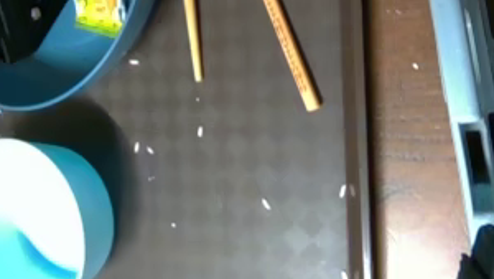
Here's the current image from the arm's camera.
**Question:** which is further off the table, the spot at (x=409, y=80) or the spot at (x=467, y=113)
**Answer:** the spot at (x=467, y=113)

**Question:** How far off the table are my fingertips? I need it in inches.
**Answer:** roughly 8.0 in

